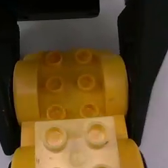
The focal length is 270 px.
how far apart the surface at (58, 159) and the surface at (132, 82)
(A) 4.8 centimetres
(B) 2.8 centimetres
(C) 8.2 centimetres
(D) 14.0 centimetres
A
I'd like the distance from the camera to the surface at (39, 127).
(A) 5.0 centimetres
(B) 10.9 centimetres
B
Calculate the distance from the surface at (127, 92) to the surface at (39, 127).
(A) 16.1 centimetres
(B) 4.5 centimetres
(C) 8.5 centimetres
B
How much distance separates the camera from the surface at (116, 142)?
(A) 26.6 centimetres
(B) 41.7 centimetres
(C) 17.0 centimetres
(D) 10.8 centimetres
D
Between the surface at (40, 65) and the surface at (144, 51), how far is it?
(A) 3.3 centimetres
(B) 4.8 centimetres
B
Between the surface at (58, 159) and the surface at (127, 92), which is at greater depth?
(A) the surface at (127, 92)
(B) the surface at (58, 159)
A
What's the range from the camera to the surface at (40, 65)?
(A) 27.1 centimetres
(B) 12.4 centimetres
B
